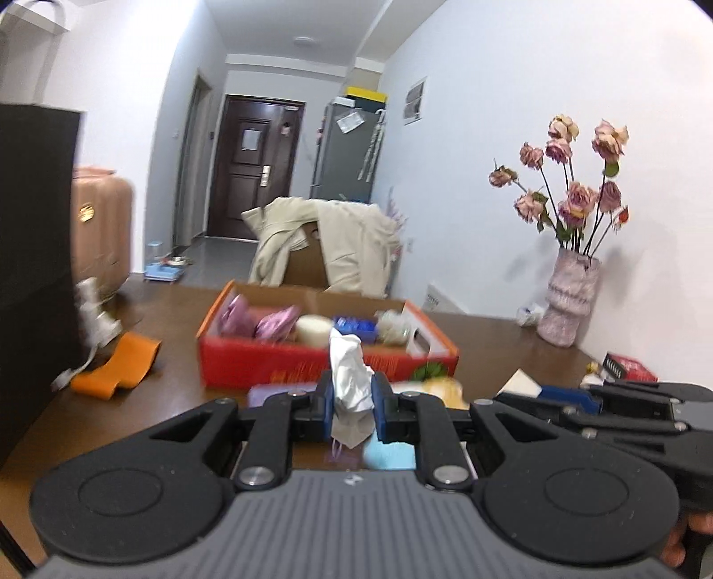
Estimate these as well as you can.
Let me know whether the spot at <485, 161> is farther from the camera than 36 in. yes
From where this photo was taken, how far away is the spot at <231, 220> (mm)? 4477 mm
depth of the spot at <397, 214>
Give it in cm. 236.7 cm
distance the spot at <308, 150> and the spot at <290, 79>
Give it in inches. 44.2 in
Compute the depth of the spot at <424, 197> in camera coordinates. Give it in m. 1.910 m
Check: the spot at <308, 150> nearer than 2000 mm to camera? no
